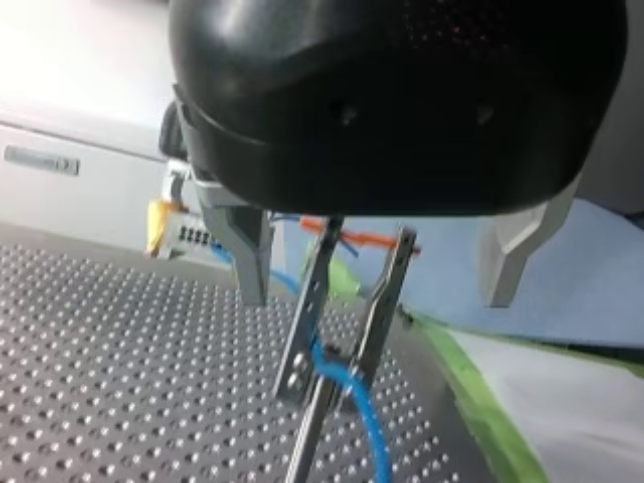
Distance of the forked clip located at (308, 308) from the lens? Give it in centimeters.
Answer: 19.4 cm.
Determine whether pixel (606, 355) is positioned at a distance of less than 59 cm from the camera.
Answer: No.
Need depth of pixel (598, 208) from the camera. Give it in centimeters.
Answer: 116.9 cm.
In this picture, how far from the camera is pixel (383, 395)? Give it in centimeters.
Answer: 46.3 cm.
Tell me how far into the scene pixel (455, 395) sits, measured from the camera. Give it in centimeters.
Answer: 49.9 cm.
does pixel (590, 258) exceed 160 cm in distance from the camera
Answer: No.
